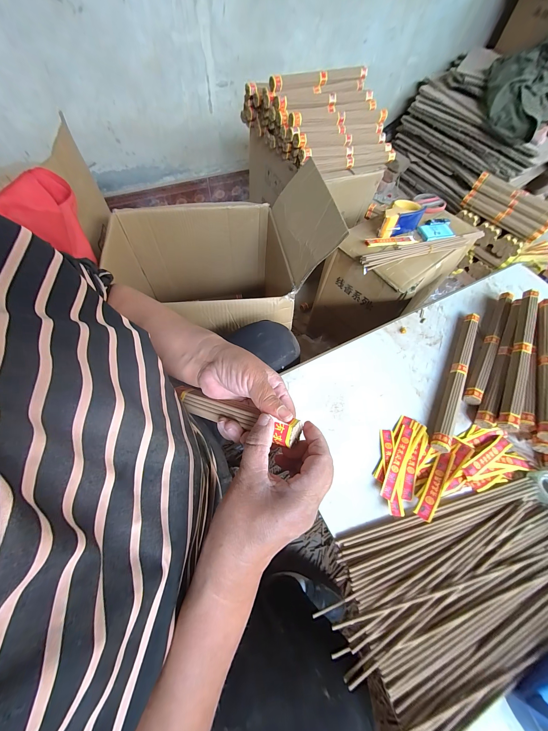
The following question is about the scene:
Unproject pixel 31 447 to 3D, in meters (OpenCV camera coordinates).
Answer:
(-0.131, 0.045, 0.130)

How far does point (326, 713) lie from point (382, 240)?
33.84 inches

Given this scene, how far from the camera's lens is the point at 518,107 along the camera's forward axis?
104.9cm

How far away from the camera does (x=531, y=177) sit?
46.51 inches

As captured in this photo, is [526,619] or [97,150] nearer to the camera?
[526,619]

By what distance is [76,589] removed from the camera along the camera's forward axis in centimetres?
12.6

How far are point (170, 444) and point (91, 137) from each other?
4.272 ft

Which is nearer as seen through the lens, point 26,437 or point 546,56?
point 26,437

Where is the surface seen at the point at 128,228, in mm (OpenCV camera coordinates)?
(-397, -375, 654)

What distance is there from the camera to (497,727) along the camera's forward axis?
0.865 feet

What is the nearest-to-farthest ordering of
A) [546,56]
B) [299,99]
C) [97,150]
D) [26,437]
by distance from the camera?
1. [26,437]
2. [299,99]
3. [97,150]
4. [546,56]

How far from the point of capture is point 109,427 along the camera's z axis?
16.6cm

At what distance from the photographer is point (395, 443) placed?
38.8 cm

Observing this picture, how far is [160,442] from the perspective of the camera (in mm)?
187

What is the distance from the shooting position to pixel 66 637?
114mm

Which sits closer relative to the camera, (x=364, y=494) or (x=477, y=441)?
(x=364, y=494)

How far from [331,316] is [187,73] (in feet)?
3.370

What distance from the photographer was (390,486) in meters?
0.355

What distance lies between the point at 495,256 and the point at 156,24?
1.478m

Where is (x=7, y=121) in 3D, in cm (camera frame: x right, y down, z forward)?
(-85.9, -78.8, 77.3)

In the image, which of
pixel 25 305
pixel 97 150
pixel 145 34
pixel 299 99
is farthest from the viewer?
pixel 97 150

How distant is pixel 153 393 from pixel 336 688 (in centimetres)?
37.8

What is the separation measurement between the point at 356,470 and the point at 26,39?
1416 mm
